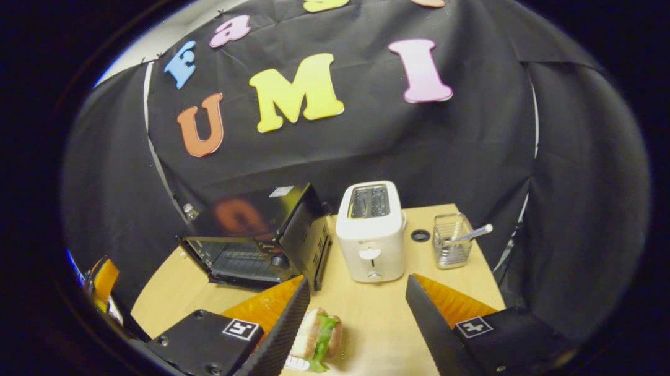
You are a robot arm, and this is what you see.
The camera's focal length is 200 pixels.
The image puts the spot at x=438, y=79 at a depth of 51.2 centimeters.
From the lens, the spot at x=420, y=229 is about 53.1 centimeters away.
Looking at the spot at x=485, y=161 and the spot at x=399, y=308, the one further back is the spot at x=485, y=161.
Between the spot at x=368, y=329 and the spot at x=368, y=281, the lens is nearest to the spot at x=368, y=329.
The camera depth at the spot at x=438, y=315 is 7.0 centimeters.
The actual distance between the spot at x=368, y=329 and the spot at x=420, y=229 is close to 36.3 centimeters.
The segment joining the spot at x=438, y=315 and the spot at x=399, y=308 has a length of 30.5 centimeters.
